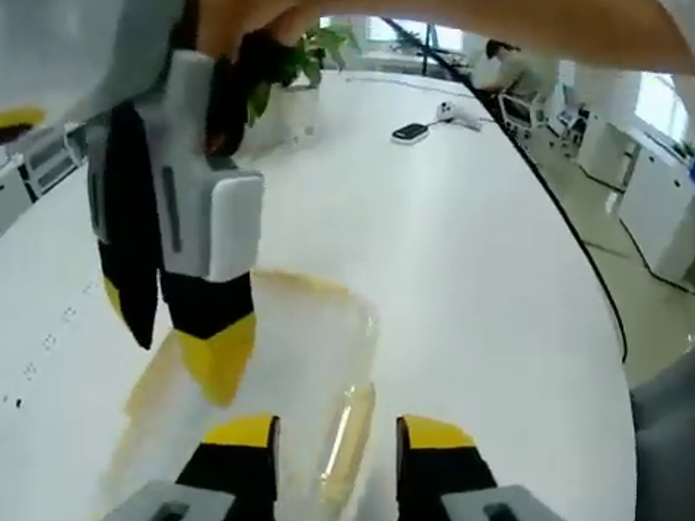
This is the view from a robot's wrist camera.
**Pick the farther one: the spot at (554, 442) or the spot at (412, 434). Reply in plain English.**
Comparing the spot at (554, 442) with the spot at (412, 434), the object at greater depth is the spot at (554, 442).

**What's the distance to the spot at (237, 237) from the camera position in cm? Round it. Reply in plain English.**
The camera is separated from the spot at (237, 237) by 8 cm.

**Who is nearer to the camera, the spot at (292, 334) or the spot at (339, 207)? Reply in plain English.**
Of the spot at (292, 334) and the spot at (339, 207), the one in front from the camera's view is the spot at (292, 334).

